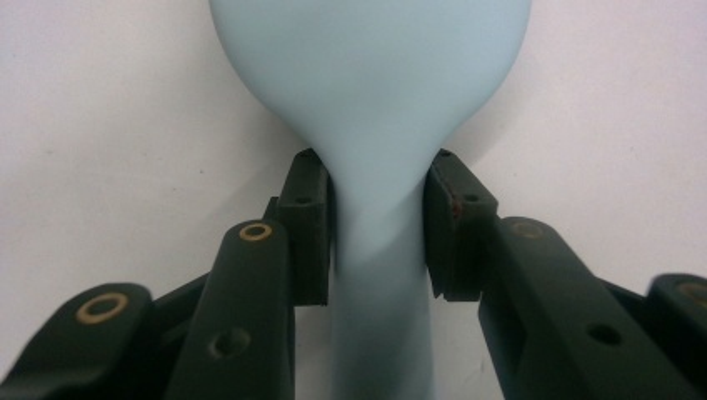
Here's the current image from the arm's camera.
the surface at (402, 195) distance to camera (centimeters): 8.2
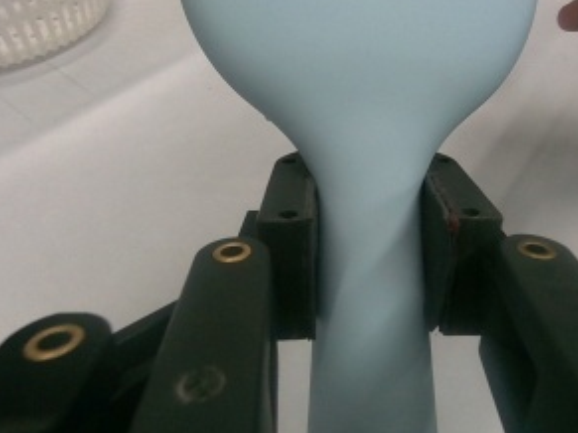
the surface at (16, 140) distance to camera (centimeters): 21.8
